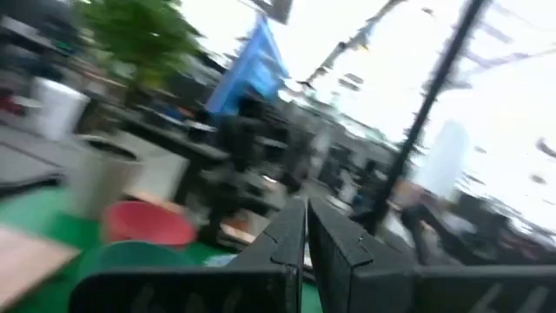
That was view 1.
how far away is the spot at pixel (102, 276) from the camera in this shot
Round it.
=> 3cm.
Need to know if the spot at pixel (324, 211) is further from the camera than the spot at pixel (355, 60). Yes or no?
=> No.
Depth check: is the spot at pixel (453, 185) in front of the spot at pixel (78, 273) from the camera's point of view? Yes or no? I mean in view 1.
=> No.
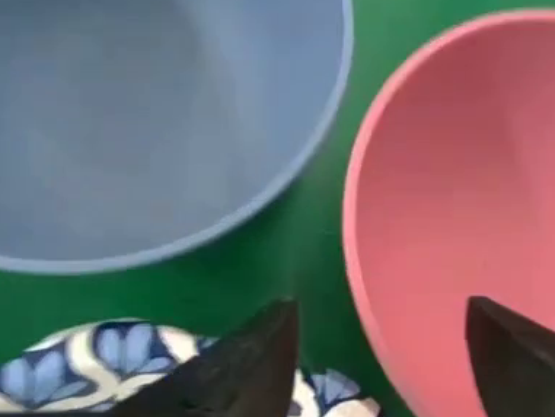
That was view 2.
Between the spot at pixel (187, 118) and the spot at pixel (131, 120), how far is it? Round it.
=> 2cm.
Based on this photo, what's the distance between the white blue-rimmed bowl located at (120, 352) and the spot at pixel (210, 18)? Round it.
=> 14cm.
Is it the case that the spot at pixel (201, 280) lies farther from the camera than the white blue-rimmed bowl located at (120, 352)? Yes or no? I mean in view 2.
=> Yes.
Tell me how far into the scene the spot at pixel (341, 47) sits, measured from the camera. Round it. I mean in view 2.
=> 14cm.
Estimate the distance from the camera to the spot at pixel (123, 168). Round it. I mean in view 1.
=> 51cm.
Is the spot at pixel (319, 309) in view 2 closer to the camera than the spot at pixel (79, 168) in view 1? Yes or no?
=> Yes.
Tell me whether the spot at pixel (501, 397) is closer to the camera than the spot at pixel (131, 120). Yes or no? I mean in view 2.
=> Yes.
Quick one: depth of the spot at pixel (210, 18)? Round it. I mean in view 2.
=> 20cm.
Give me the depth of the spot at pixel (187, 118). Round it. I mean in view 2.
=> 20cm.
